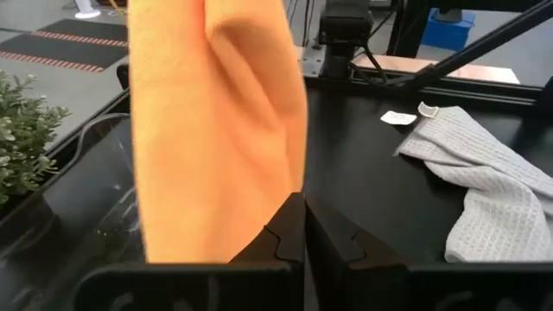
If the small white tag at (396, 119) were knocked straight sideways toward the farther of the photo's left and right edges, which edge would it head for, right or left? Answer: Left.
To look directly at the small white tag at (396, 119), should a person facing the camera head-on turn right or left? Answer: Left.
